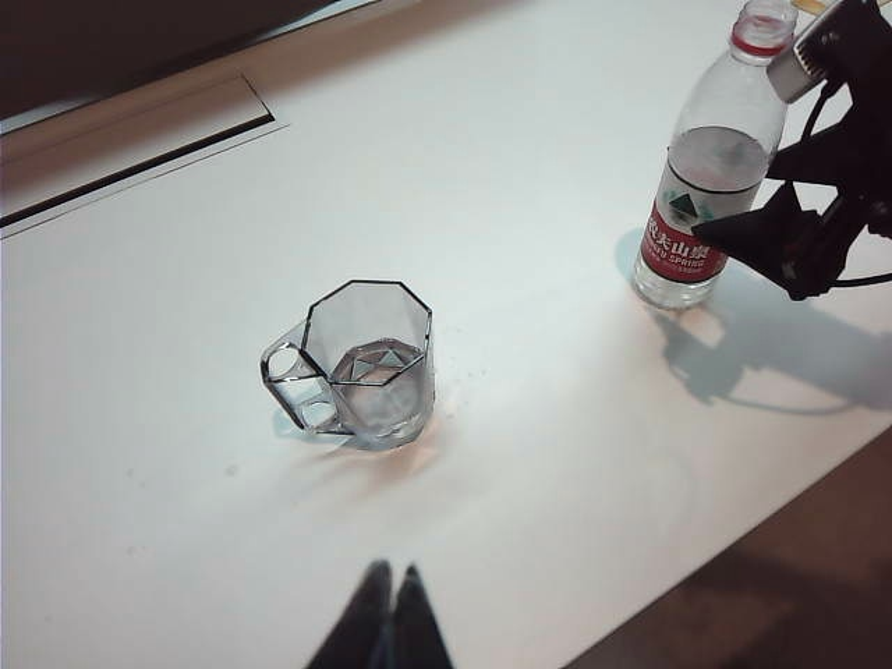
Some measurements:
Give the mug's coordinates in the camera frame, in cm, with axes x right, y down, z forward. (-7.2, 1.7, 46.3)
What would the coordinates of the bottle be in the camera's reference frame (x right, y down, z forward), in cm? (16.0, -11.8, 38.0)
